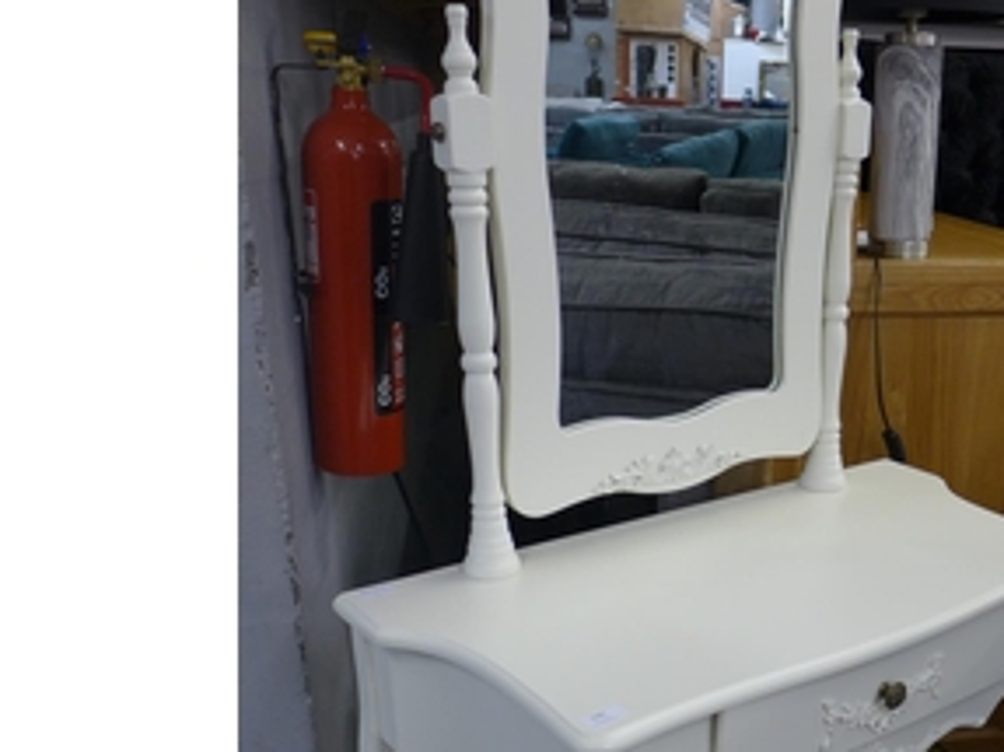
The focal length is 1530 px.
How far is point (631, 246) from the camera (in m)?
1.52
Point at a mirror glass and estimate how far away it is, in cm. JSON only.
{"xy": [666, 148], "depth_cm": 152.3}
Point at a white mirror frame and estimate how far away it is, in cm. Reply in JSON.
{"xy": [505, 120], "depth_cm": 136.1}
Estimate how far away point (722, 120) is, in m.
1.56
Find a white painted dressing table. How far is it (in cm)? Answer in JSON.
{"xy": [701, 589], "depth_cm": 150.7}
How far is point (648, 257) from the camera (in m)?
1.54
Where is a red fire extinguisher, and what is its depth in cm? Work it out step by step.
Location: (351, 278)
Edges: (334, 40), (358, 473)
Span in pixels = sqrt((358 - 334)^2 + (473 - 40)^2) = 434 px
Physical span ≈ 44.2 cm
Distance from the camera = focal length * physical span / span in pixels = 1530 * 44.2 / 434 = 155.8 cm
